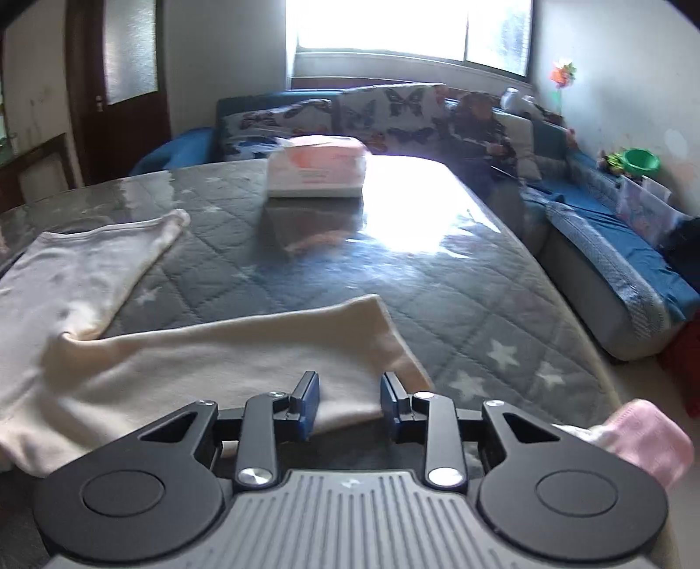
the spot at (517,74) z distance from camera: 214.4 cm
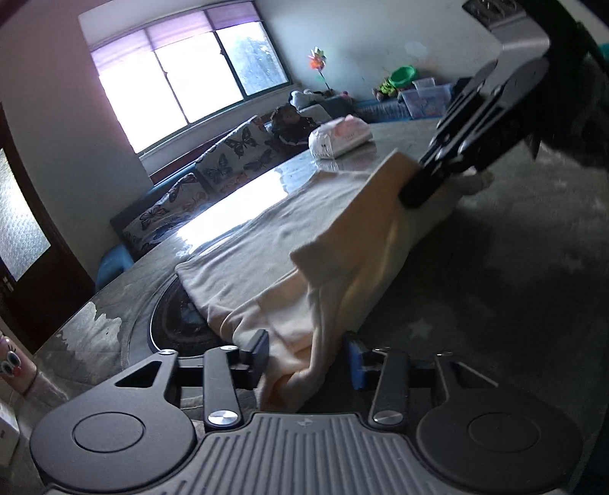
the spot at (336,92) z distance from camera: 261.5 cm
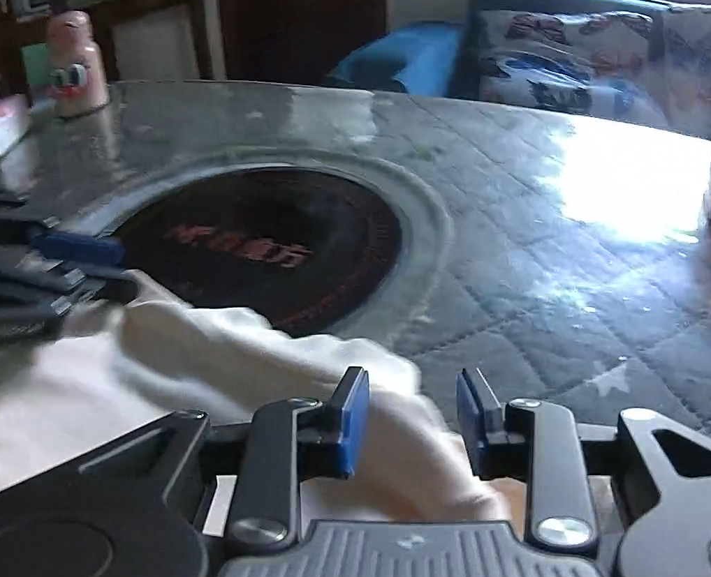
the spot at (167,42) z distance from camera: 228.1 cm
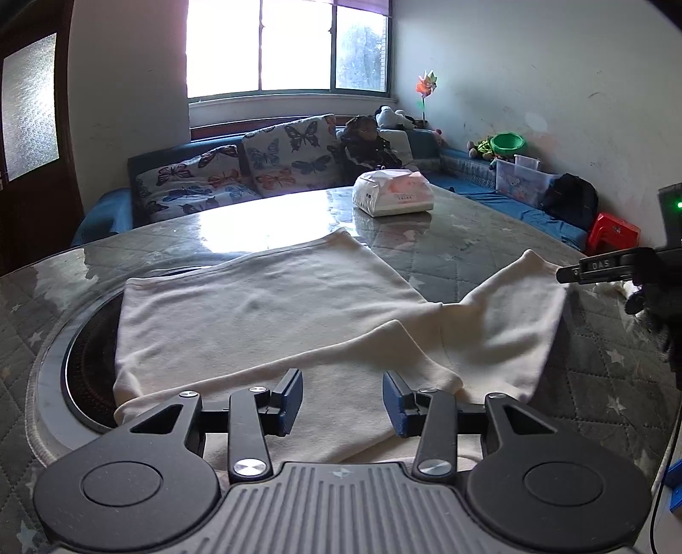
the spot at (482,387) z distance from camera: 20.0 cm
